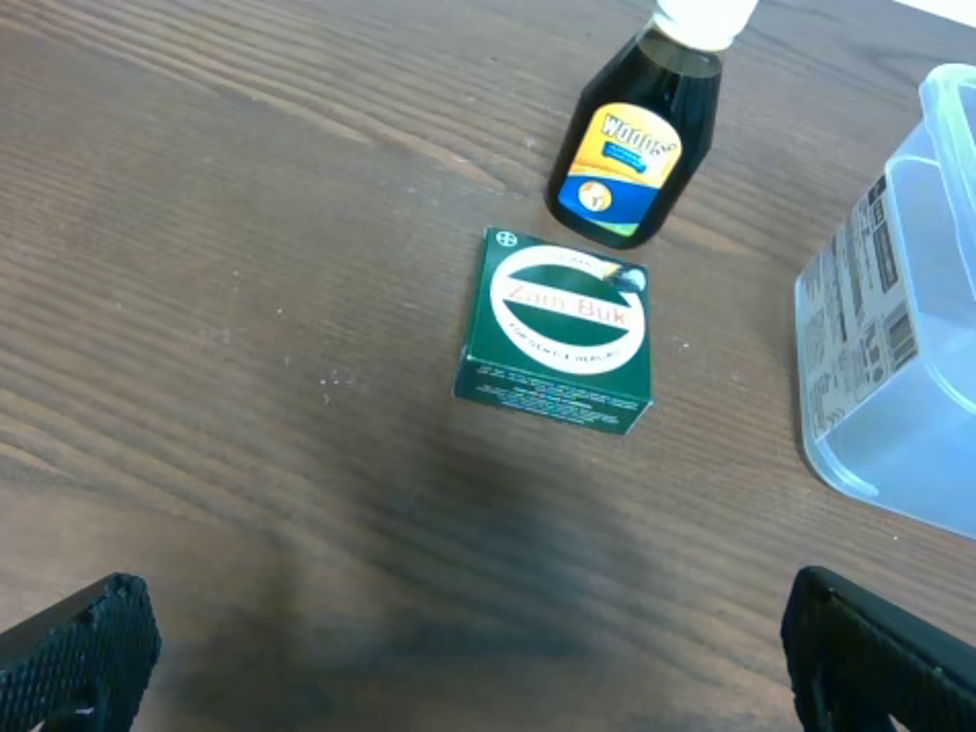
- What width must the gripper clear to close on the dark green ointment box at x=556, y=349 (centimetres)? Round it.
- About 6 cm
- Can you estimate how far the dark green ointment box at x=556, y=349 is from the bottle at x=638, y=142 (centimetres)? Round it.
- About 9 cm
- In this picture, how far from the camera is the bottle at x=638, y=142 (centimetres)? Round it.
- About 25 cm
